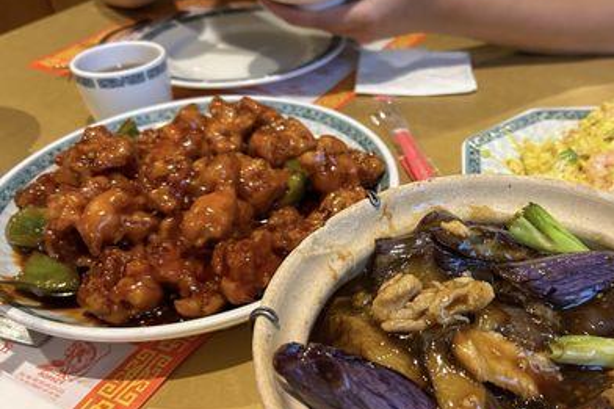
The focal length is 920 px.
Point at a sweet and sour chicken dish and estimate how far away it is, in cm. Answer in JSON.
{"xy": [182, 210], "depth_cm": 61.6}
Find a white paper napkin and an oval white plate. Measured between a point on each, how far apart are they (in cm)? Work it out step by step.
White paper napkin: at (414, 72), depth ≈ 86.5 cm
Oval white plate: at (238, 47), depth ≈ 93.3 cm
Offset across the image ≈ 18.1 cm
Depth offset = 93.3 - 86.5 = 6.8 cm
Distance = √(offset across the image² + depth offset²) = √(18.1² + 6.8²) = 19.3 cm
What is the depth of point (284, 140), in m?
0.664
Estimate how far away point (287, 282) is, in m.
0.480
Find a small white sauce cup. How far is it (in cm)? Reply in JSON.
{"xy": [121, 77], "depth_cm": 76.1}
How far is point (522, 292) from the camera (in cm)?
47.5
